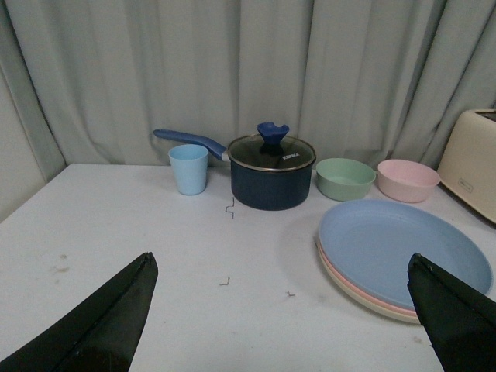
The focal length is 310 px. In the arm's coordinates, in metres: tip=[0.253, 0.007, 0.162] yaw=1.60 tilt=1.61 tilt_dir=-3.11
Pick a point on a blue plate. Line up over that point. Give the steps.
Blue plate: at (370, 238)
Spot straight below the gripper: below the image
Gap right in the image ≈ 0.196 m
Gap up in the image ≈ 0.319 m
Image right, in the arm's axes = (cos(yaw), sin(yaw)) = (cos(1.60), sin(1.60)) = (-0.029, 1.000)
Image up, in the arm's axes = (-sin(yaw), cos(yaw)) = (-1.000, -0.029)
Move = gap right × image right + gap up × image up = 0.196 × (-0.029, 1.000) + 0.319 × (-1.000, -0.029) = (-0.325, 0.187) m
Goal = tip + move = (0.253, 0.007) + (-0.325, 0.187) = (-0.072, 0.194) m
Distance to move = √((-0.325)² + 0.187²) = 0.375 m
Lined up to begin with (within 0.02 m)? 0.375 ≥ 0.02, so no
